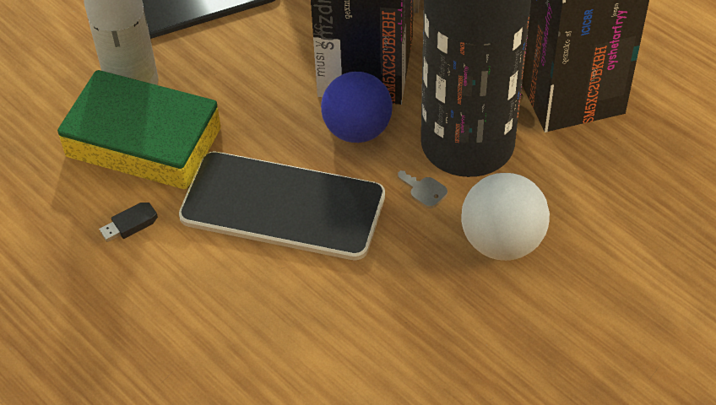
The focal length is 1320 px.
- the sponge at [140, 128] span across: 77 millimetres.
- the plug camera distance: 1013 millimetres.
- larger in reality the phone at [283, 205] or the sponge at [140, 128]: The phone.
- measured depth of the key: 1031 millimetres.
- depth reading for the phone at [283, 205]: 1019 millimetres.
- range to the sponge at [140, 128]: 1037 millimetres.
